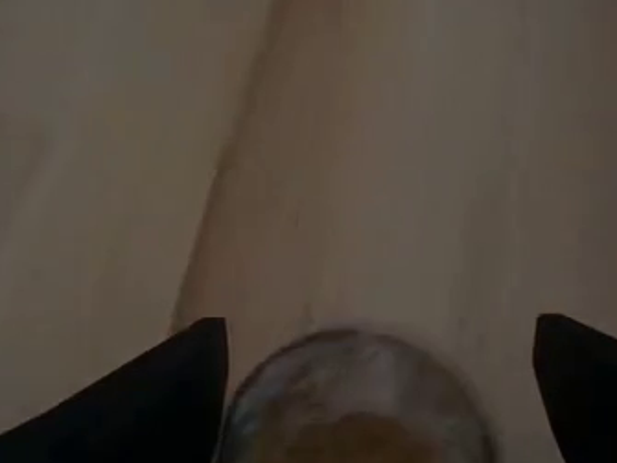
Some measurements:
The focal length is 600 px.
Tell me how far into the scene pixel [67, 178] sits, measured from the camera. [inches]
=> The depth is 6.6 in.
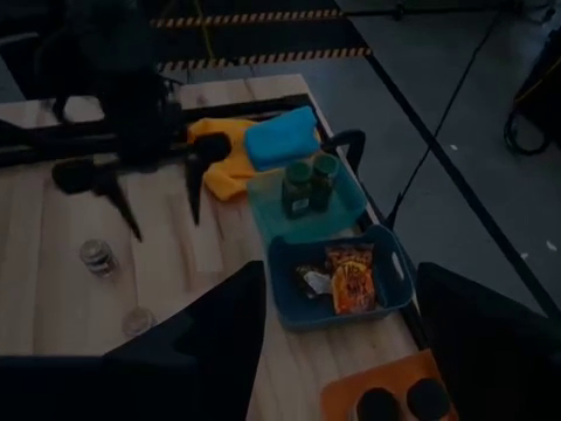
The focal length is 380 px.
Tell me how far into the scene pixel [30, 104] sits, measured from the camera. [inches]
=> The depth is 32.8 in.
